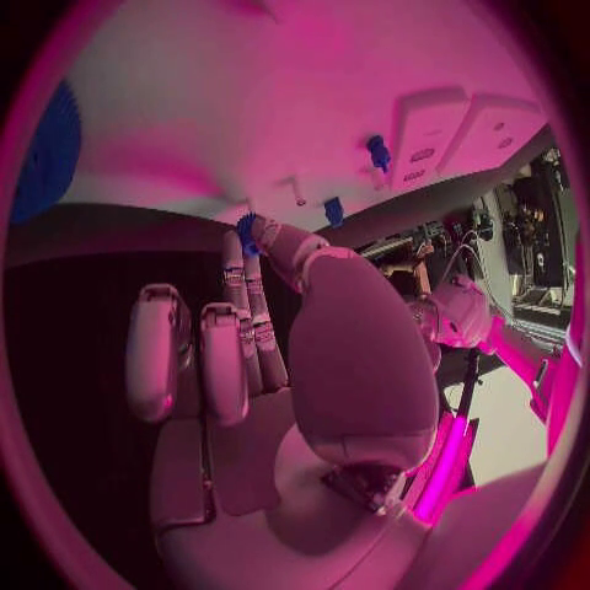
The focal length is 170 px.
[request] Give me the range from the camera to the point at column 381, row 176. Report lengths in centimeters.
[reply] ~14.0 centimeters.
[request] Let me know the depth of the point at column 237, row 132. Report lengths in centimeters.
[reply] ~6.8 centimeters.
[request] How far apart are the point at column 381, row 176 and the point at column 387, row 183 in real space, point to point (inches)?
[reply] ~0.9 inches.
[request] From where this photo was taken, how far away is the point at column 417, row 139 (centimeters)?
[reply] ~7.9 centimeters.
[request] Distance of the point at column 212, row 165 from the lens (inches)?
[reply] ~3.2 inches.
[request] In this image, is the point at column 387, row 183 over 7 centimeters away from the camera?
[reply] Yes.
